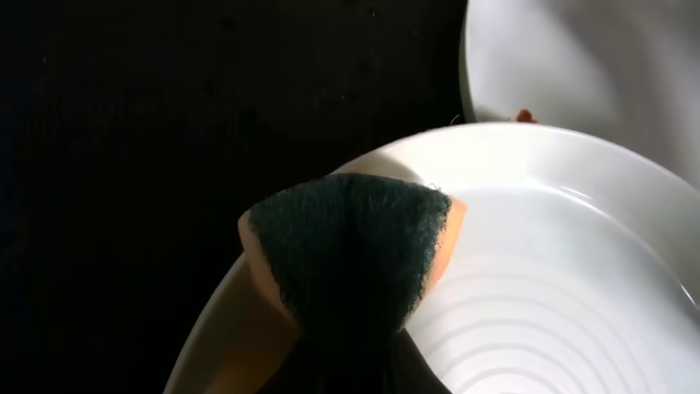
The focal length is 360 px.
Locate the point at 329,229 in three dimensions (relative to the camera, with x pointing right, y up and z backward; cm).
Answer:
(-0.5, -0.7, -7.9)

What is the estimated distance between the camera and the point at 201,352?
89mm

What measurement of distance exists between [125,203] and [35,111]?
0.105 feet

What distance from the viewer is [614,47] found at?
17.9 centimetres

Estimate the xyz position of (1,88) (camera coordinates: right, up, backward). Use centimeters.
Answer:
(-8.9, 2.8, -8.9)

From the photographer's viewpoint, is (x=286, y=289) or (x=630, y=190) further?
(x=630, y=190)

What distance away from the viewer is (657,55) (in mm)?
180

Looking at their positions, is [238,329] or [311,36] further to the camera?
[311,36]

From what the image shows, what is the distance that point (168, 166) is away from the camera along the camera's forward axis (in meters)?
0.10

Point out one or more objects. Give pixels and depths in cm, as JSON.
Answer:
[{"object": "sponge", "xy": [350, 263], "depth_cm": 7.7}]

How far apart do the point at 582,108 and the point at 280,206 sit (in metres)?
0.16

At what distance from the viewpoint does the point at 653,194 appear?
0.11m

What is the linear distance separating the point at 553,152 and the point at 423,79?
6.0 cm

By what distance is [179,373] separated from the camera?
0.279ft

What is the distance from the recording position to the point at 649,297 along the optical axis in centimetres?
11.0

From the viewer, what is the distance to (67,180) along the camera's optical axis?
0.09 metres

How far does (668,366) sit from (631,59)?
0.489 feet
